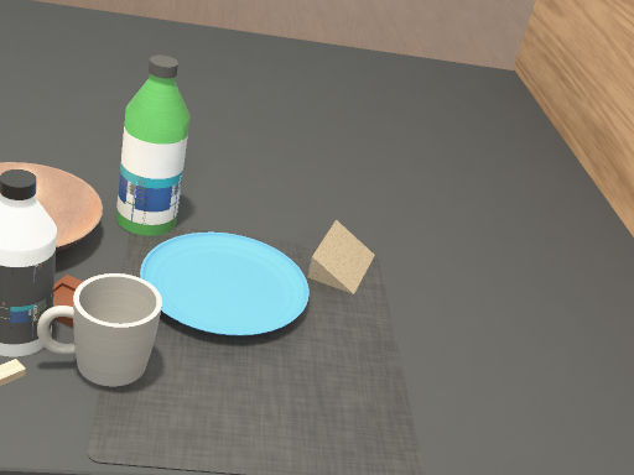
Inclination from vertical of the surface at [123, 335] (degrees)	2
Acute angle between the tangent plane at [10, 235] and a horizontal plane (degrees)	59
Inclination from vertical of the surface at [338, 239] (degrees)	63
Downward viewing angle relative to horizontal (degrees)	32
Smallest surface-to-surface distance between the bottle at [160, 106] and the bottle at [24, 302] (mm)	179
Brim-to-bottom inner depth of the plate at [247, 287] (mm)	11
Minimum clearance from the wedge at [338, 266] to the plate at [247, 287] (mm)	13
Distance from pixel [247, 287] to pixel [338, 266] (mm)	114
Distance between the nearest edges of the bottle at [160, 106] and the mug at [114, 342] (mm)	181
